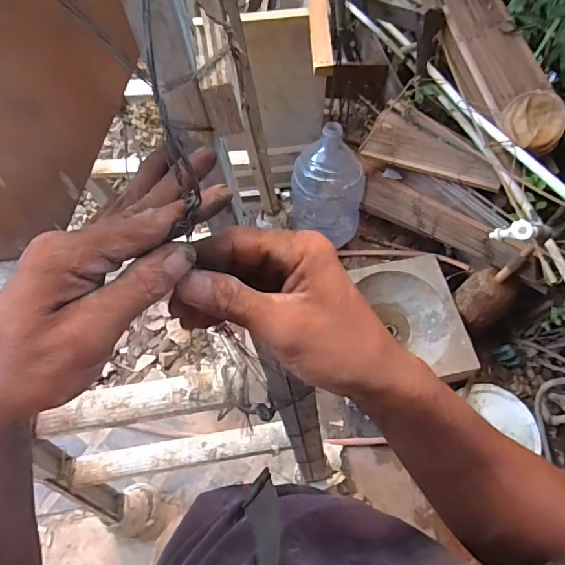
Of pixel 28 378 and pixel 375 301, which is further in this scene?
pixel 375 301

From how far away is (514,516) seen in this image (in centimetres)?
30.2

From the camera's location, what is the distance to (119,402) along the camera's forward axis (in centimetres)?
65.3

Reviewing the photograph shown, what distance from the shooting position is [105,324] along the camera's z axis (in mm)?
217

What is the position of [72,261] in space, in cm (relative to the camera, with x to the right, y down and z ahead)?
(-9.7, -1.0, 21.2)

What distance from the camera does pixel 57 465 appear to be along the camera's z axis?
0.844 m

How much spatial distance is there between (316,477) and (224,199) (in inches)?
43.34

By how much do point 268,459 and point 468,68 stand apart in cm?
130.2

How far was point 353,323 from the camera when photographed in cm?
25.2

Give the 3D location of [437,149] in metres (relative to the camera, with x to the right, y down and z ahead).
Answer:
(0.518, -0.444, 1.473)

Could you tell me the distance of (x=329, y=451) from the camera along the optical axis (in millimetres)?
1292

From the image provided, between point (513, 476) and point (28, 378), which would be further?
point (513, 476)

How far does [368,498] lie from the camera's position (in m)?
1.355

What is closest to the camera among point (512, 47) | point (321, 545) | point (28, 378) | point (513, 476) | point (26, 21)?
point (28, 378)

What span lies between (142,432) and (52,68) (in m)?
1.368

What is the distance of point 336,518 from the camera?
41.2 cm

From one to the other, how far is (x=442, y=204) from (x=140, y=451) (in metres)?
1.130

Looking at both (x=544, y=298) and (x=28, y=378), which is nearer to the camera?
(x=28, y=378)

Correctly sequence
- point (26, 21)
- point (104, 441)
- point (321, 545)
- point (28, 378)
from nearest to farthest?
1. point (28, 378)
2. point (26, 21)
3. point (321, 545)
4. point (104, 441)

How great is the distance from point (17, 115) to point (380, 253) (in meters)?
1.511

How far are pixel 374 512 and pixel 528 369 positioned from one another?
133.3cm

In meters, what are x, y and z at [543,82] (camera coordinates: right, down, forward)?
(0.684, -0.525, 1.146)

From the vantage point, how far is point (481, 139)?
1.241 metres
